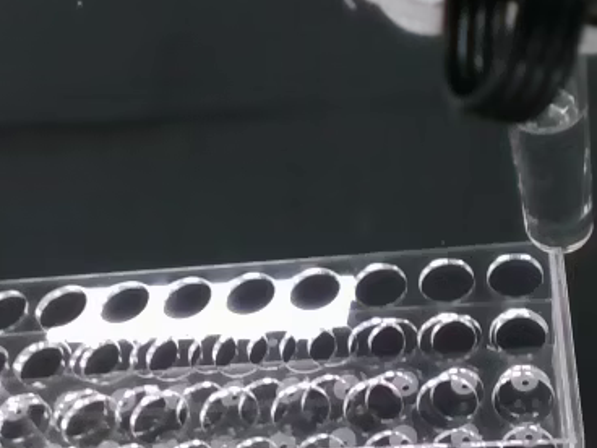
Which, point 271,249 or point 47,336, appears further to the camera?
point 271,249

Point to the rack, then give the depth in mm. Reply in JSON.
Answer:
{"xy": [240, 403], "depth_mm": 361}

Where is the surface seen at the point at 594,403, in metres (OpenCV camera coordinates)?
(0.114, 0.069, 0.375)

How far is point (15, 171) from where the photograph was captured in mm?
542

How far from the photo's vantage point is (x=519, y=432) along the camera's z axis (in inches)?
13.04

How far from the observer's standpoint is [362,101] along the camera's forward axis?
52.2 centimetres

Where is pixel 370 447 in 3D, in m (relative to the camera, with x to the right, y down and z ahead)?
(0.025, 0.078, 0.346)

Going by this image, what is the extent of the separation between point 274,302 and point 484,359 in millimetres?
79

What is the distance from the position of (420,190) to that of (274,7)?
186 mm

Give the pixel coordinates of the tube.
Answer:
(554, 176)

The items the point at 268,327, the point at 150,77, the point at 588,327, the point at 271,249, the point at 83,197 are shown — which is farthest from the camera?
the point at 150,77

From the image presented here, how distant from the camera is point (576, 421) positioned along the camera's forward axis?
11.62 inches

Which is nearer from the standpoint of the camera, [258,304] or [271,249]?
[258,304]

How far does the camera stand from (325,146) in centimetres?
50.5

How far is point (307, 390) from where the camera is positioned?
1.182ft

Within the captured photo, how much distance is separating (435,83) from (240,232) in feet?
0.441

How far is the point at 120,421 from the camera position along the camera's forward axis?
0.365m

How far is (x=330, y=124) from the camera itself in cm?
51.6

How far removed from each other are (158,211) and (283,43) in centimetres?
13.7
